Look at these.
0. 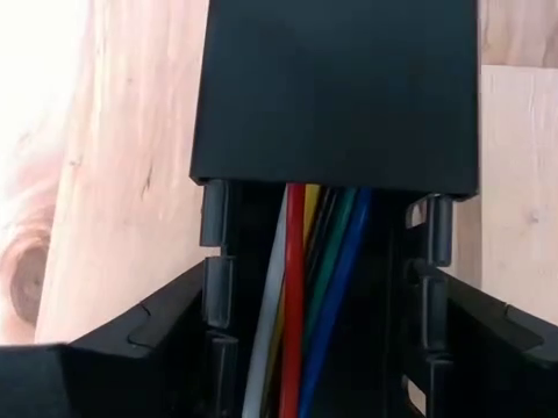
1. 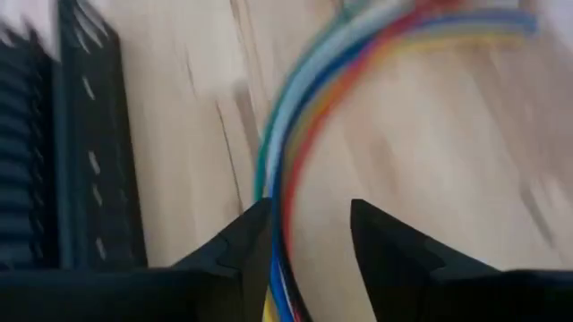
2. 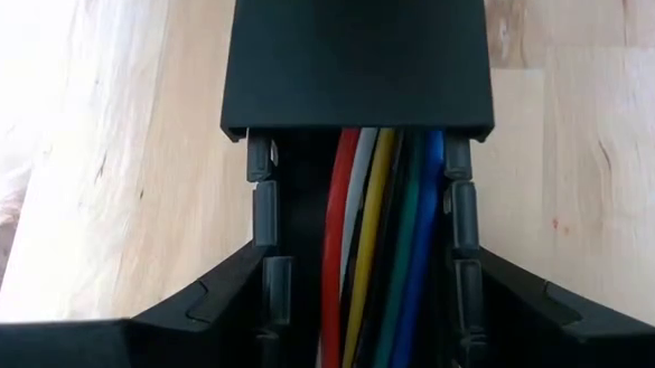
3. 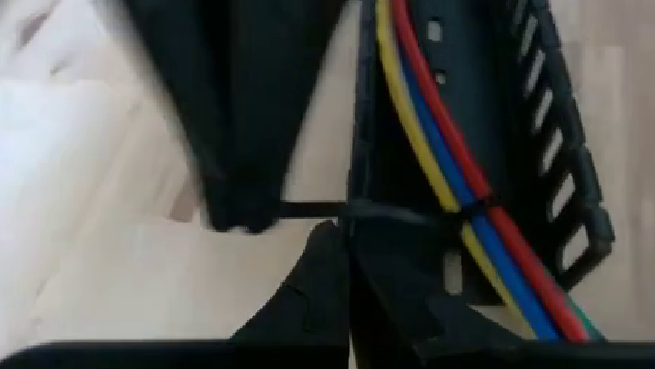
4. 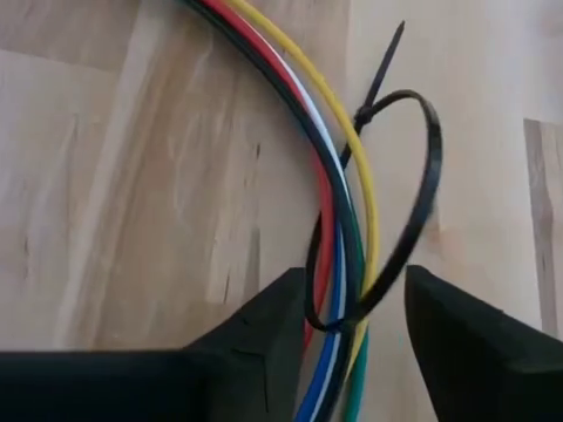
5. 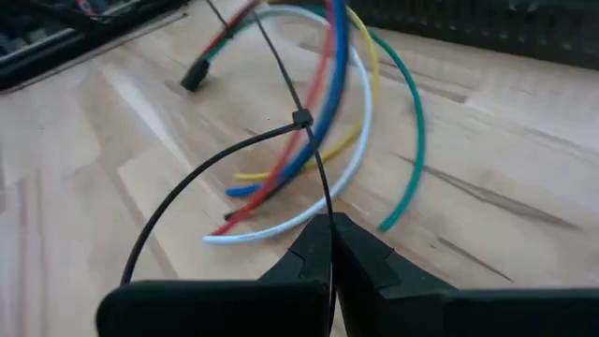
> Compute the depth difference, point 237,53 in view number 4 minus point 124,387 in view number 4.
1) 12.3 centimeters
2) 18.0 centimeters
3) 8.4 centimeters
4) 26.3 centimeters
1) 12.3 centimeters
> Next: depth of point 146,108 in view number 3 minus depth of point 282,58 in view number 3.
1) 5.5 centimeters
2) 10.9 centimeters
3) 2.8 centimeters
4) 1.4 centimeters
2) 10.9 centimeters
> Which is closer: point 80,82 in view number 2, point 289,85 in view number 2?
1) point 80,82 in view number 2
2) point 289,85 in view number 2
2) point 289,85 in view number 2
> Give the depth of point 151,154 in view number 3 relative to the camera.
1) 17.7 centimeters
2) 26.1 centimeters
1) 17.7 centimeters
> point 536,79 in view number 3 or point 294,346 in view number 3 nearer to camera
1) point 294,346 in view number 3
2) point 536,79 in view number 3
1) point 294,346 in view number 3
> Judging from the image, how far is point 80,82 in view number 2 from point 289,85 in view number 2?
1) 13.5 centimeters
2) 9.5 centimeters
2) 9.5 centimeters
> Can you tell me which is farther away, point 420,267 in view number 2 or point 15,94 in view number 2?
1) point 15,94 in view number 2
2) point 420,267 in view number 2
1) point 15,94 in view number 2
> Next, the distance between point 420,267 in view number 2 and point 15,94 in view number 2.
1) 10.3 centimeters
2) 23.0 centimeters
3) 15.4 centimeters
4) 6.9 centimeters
3) 15.4 centimeters
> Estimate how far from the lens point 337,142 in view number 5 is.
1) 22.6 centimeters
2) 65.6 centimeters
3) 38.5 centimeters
1) 22.6 centimeters
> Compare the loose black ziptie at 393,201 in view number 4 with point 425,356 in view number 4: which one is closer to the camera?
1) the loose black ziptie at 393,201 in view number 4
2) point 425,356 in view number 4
2) point 425,356 in view number 4
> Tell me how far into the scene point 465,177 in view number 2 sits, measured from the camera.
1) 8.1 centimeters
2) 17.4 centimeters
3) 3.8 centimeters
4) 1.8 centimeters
1) 8.1 centimeters
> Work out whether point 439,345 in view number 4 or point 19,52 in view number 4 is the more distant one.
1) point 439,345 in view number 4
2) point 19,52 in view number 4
2) point 19,52 in view number 4
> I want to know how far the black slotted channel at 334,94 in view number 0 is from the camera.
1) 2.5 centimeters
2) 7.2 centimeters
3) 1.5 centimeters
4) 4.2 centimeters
2) 7.2 centimeters
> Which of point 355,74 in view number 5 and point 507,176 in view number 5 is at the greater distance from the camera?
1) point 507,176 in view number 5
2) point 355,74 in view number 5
2) point 355,74 in view number 5
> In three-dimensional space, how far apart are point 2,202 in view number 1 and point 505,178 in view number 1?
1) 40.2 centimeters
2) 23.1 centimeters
2) 23.1 centimeters
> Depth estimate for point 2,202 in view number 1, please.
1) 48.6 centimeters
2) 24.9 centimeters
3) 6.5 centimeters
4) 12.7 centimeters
4) 12.7 centimeters
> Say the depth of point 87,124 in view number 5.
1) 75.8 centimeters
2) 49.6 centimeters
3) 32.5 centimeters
3) 32.5 centimeters
